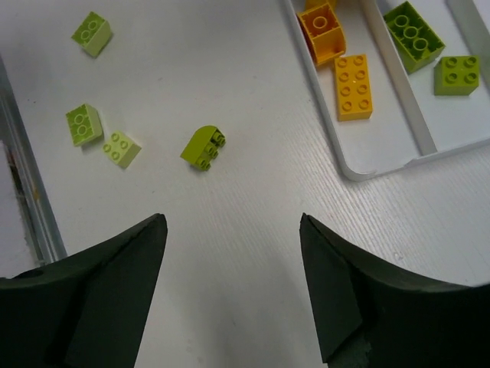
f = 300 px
Operator: If the gripper slid straight sideways into the square green lego at pixel (84, 122), which side of the square green lego at pixel (84, 122), as the camera sees it, would not take the hit, right or left? Answer in JSON.
Robot: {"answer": "left"}
Operator: Of the square green lego at pixel (84, 122) or the lime green lego at pixel (201, 149), which would a left-moving sweep hit last? Answer in JSON.
Robot: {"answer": "the square green lego"}
Operator: Suppose the picture is rotated 180 degrees. Which side of the gripper would the lime green lego at pixel (201, 149) then be on, right or left? Answer in JSON.
Robot: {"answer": "right"}
